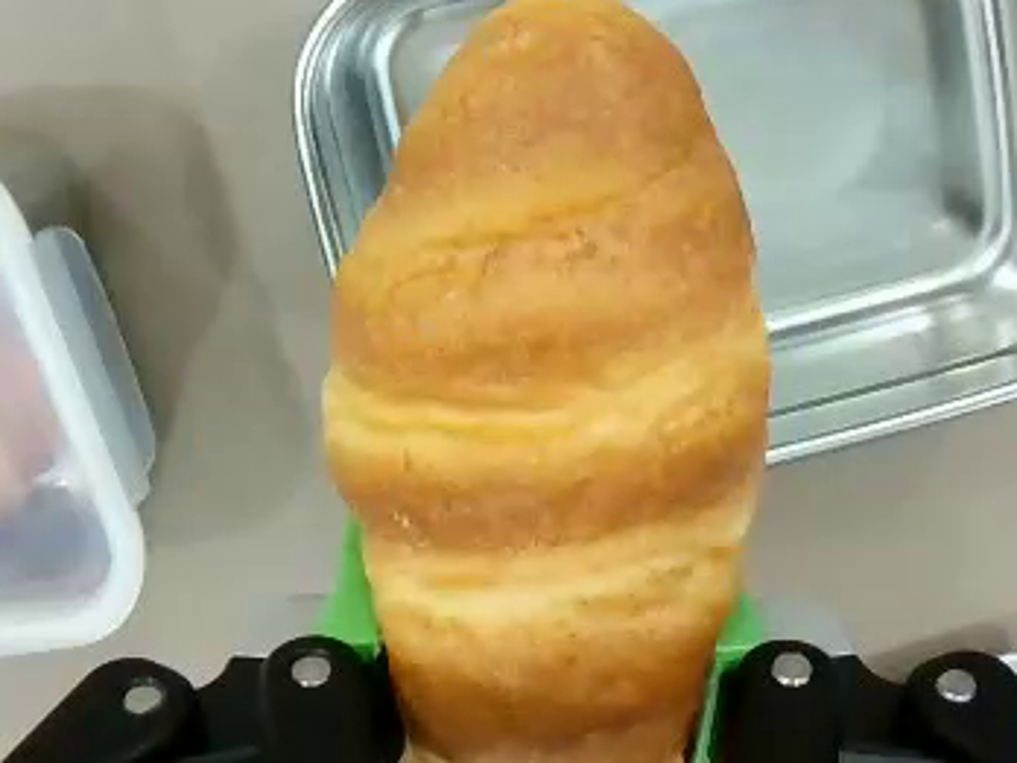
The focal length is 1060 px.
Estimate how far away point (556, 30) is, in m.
0.104
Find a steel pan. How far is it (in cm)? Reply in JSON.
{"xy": [998, 165], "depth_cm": 26.9}
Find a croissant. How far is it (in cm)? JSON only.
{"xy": [545, 399], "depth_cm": 9.9}
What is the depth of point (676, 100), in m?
0.106
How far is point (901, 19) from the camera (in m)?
0.261
